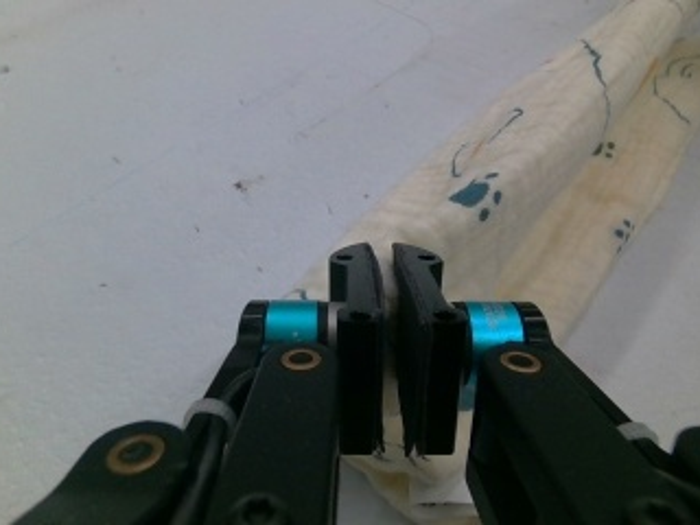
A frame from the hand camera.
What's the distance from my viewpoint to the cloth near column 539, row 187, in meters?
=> approximately 0.159 m
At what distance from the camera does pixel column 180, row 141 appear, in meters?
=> approximately 0.212 m
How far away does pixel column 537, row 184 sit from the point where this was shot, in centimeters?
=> approximately 15.8 cm
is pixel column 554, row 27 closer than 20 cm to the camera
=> no
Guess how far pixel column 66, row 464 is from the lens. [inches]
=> approximately 5.1 in
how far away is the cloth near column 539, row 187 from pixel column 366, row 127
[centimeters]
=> approximately 9.3 cm
